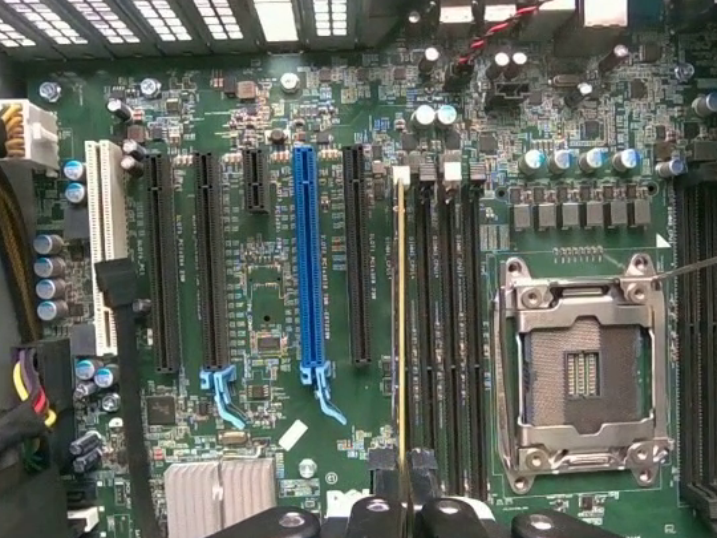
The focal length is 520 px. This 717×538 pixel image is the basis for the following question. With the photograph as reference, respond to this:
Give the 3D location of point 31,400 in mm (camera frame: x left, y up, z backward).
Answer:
(109, -44, -172)

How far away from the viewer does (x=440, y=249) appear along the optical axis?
0.23 metres

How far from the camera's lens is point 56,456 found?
205mm

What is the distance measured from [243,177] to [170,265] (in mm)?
48

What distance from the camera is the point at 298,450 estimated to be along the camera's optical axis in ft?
0.74

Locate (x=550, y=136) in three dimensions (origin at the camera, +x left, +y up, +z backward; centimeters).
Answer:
(-8.3, 5.8, -22.8)

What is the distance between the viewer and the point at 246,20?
198mm

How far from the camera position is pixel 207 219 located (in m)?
0.22

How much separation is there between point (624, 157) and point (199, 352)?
200 mm

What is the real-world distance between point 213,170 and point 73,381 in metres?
0.11

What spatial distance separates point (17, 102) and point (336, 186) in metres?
0.13

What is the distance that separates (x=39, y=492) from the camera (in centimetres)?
18.6

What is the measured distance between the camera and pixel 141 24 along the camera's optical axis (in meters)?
0.20

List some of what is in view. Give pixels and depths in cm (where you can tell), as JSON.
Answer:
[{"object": "ram", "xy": [398, 332]}, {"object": "motherboard", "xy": [272, 291], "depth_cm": 22.5}]

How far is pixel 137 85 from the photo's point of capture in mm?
224
